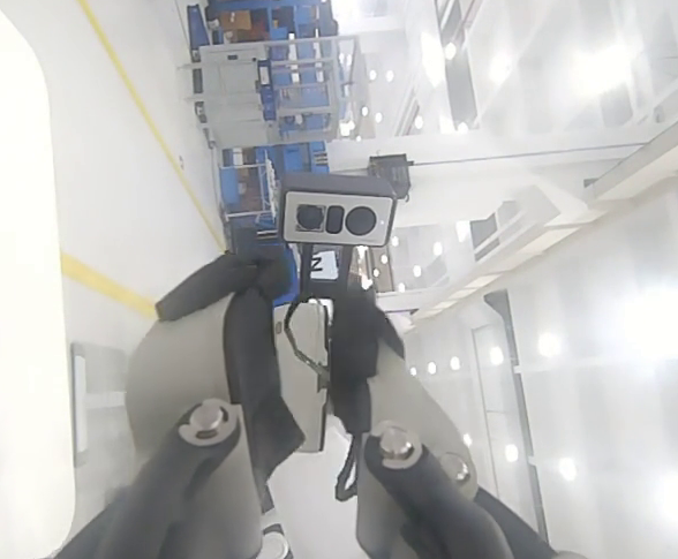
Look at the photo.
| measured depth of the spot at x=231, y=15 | 19 ft |
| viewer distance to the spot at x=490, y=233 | 23 ft |
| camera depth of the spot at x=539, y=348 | 20 ft |
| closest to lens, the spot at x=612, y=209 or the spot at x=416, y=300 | The spot at x=612, y=209 |
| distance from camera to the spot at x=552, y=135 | 19 ft |
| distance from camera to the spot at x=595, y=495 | 17 ft |
